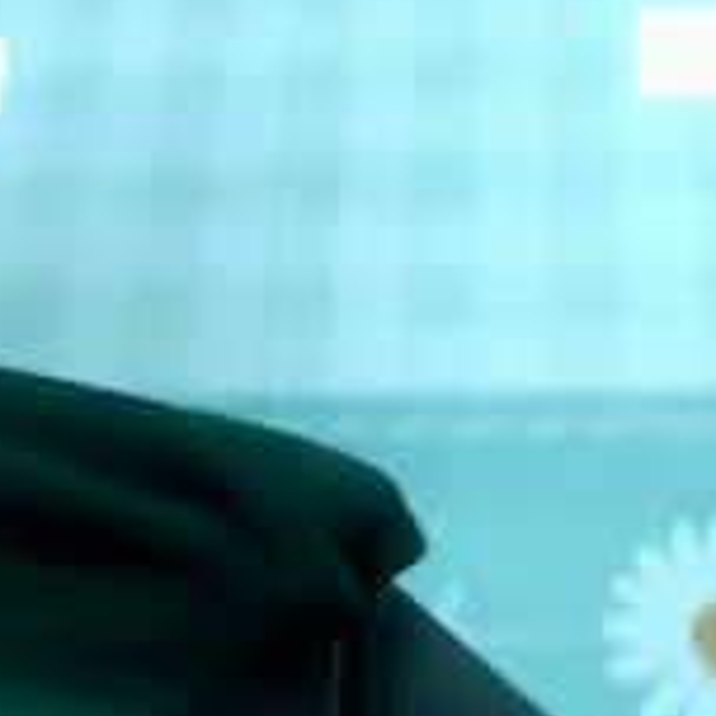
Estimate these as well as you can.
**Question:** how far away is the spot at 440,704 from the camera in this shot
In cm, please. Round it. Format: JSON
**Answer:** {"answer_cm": 14}

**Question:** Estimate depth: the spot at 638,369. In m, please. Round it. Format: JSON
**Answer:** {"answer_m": 0.56}

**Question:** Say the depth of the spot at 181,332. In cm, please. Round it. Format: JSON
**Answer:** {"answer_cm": 60}

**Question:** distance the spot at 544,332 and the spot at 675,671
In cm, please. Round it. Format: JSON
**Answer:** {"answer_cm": 18}

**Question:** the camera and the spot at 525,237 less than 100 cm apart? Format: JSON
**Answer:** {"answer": true}

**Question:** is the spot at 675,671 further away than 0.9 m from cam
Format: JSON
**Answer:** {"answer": false}

